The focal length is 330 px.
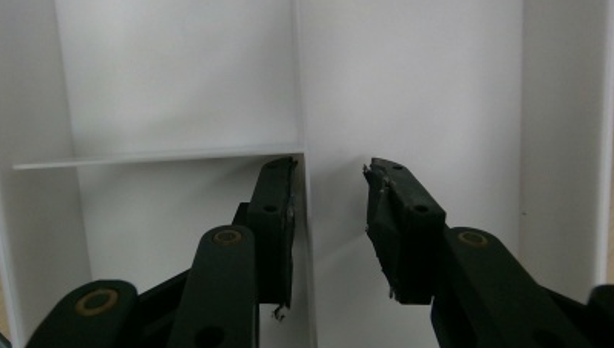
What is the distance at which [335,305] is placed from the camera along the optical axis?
4.70 inches

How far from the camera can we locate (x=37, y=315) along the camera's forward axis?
0.302 ft

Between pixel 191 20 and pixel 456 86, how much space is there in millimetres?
90

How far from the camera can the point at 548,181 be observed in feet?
0.35

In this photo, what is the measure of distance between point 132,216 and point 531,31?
0.15 metres

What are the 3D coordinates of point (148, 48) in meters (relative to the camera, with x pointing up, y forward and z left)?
(0.040, 0.105, 0.051)

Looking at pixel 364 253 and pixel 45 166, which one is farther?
pixel 364 253

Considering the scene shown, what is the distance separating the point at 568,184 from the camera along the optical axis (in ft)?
0.33

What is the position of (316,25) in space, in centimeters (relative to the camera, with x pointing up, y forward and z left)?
(4.8, 10.7, -0.3)

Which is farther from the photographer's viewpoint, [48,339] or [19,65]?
[19,65]

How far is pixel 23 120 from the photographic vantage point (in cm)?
8.8

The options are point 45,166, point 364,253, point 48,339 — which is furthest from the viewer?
point 364,253

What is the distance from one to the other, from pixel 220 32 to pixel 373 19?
5.0cm

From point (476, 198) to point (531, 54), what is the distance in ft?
0.17

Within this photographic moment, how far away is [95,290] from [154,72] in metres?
0.07

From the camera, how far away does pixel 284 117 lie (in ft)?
0.36

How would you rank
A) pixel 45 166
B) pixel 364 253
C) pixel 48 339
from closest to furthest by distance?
pixel 48 339 < pixel 45 166 < pixel 364 253

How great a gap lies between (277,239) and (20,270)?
0.237 ft

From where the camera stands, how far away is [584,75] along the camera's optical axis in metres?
0.10

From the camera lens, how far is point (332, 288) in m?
0.12

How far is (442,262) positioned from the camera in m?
0.07

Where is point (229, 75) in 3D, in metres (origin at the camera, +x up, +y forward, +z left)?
(0.032, 0.108, 0.025)
